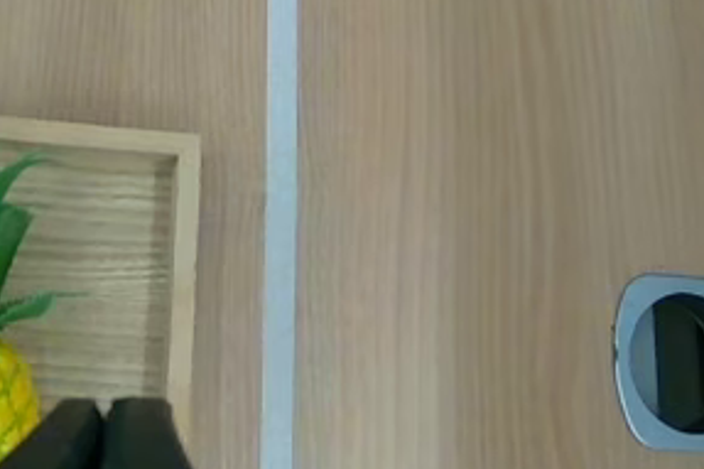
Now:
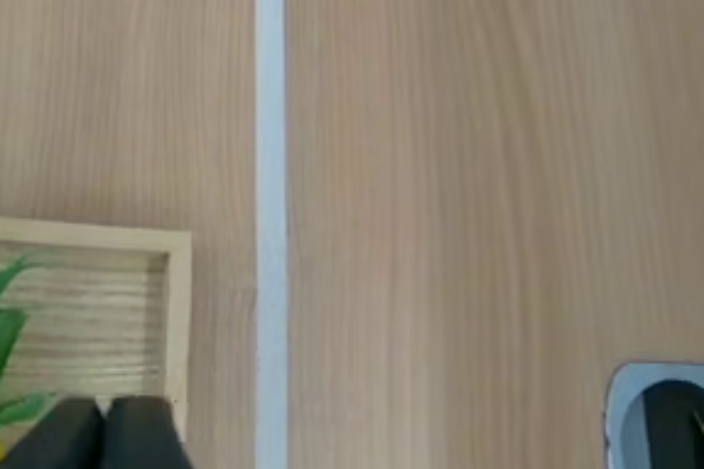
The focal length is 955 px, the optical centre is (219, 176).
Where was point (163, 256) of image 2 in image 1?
[171, 159]
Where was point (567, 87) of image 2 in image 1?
out of view
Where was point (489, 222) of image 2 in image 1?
[503, 131]
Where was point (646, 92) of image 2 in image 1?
[669, 1]
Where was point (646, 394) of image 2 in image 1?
[656, 306]
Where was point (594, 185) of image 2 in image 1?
[612, 96]
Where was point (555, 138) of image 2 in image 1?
[574, 47]
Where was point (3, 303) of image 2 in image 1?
[8, 202]
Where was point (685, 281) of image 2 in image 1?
[700, 194]
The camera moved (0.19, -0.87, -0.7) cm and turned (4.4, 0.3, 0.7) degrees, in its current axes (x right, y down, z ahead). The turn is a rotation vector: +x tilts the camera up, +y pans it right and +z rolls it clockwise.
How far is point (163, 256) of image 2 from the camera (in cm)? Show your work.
In image 1: (171, 159)
Lens distortion: small
With the camera's turn undone = (171, 159) rotated by (-4.4, -0.3, -0.7) degrees = (166, 233)
Shift in y = 233 − 256 = -23 px
Pixels from centre = 233 − 176 = 57 px
Depth = (focal length × move down − pixels from centre × move ahead) ÷ shift = (955 × (-0.87) − 57 × (-0.7)) ÷ (-23) = (-830.85 − (-39.9)) ÷ (-23) = -790.95 ÷ (-23) = 34.4 cm
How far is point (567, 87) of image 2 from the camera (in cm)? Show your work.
In image 1: out of view, so can't triangulate
Estimated depth ≈ 41.9 cm
